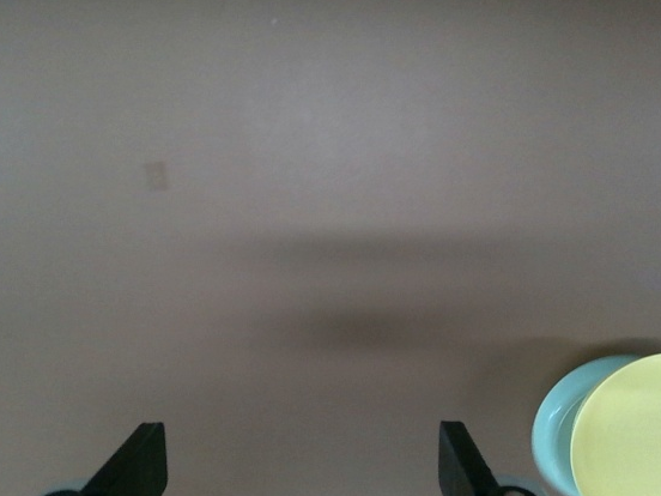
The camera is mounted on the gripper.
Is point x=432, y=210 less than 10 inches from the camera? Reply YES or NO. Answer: NO
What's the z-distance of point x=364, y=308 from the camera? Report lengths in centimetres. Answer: About 49.9 centimetres from the camera.
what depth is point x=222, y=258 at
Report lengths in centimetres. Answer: About 49.7 centimetres.
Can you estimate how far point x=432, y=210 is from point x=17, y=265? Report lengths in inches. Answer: Estimated: 18.0 inches.
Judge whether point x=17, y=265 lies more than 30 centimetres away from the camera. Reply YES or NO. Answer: YES
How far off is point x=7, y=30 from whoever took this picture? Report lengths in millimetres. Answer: Roughly 466 millimetres.
